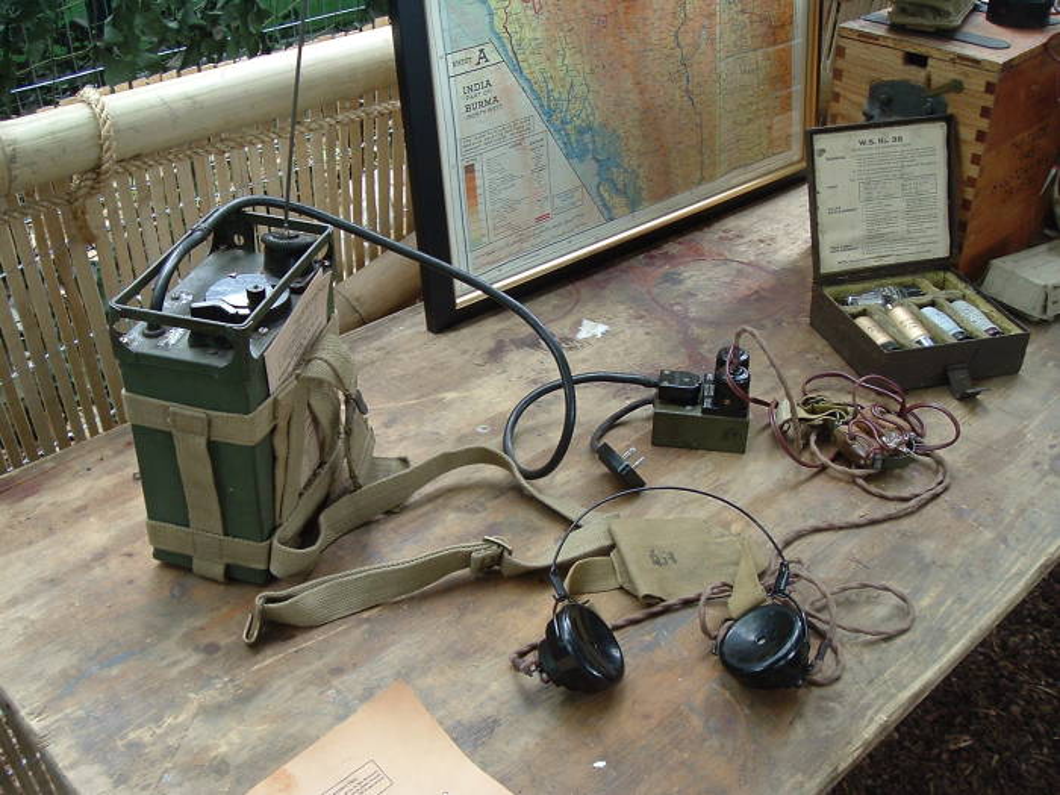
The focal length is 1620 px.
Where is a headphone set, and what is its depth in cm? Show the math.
Position in the image: (738, 650)
Edges: (547, 629), (807, 629)
Size in the image = 807 - 547 = 260 px
Real size ≈ 18.6 cm
Depth = focal length · real size / size in the image = 1620 · 18.6 / 260 = 115.9 cm
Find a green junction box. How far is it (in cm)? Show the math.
Position in the image: (697, 429)
Edges: (651, 421), (745, 436)
Size in the image = √((745 - 651)² + (436 - 421)²) = 95 px
Real size ≈ 8.2 cm
Depth = focal length · real size / size in the image = 1620 · 8.2 / 95 = 139.8 cm
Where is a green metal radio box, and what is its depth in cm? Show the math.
Position in the image: (220, 380)
Edges: (183, 565), (247, 211)
Size in the image = √((247 - 183)² + (565 - 211)²) = 360 px
Real size ≈ 26.3 cm
Depth = focal length · real size / size in the image = 1620 · 26.3 / 360 = 118.3 cm
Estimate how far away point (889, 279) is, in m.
1.576
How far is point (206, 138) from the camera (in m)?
1.535
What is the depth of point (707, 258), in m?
1.718
